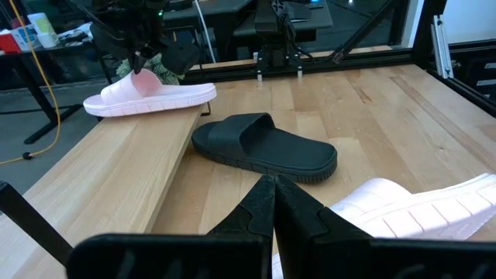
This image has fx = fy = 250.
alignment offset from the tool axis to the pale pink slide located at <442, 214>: right 13.8 cm, down 6.3 cm
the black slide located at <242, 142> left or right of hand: left
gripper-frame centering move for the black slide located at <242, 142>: left 2.3 cm, down 6.9 cm
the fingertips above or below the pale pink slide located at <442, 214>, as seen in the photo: above
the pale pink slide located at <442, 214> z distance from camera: 19.2 cm
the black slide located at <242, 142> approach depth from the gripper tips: 24.6 cm
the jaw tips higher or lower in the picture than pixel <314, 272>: higher
